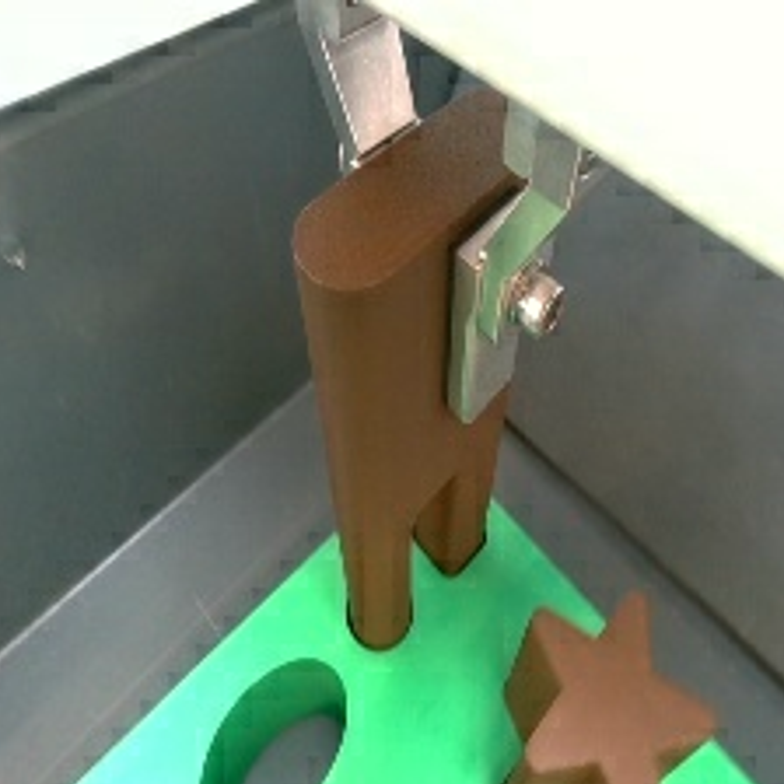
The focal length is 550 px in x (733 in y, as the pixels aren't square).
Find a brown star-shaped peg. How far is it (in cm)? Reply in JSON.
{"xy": [600, 729], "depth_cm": 14.8}
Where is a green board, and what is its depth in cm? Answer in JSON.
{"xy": [428, 726], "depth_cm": 19.5}
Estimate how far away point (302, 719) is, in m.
0.233
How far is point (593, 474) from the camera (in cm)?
29.7
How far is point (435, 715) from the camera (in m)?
0.197
